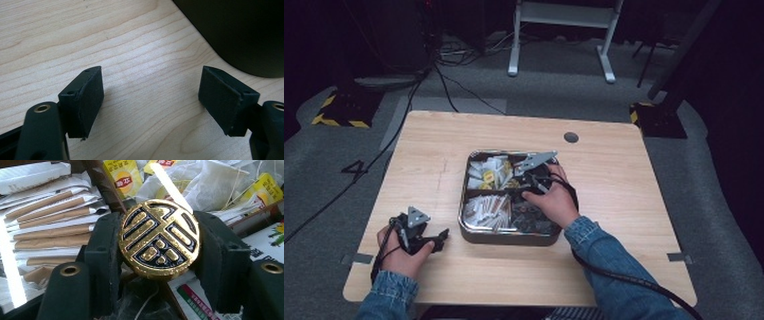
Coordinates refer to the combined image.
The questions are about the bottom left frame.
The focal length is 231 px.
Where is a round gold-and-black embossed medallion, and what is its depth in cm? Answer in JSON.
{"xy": [158, 238], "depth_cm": 8.7}
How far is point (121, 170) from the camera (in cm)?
16.5
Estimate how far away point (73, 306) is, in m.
0.055
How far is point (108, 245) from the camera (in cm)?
7.5
